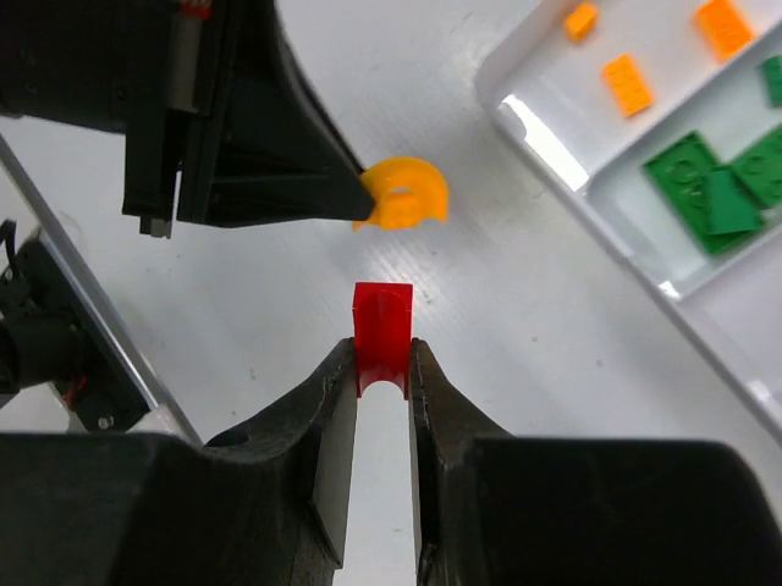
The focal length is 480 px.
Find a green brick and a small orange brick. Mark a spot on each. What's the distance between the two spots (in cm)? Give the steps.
Green brick: at (679, 170), depth ≈ 26.5 cm
Small orange brick: at (633, 97), depth ≈ 27.1 cm
Offset in the image plane ≈ 4.9 cm
Depth offset = 27.1 - 26.5 = 0.6 cm
Straight-line distance = sqrt(offset in the image plane^2 + depth offset^2) = sqrt(4.9^2 + 0.6^2) = 4.9 cm
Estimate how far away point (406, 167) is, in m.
0.22
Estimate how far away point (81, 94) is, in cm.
13.8
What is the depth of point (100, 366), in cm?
42.7
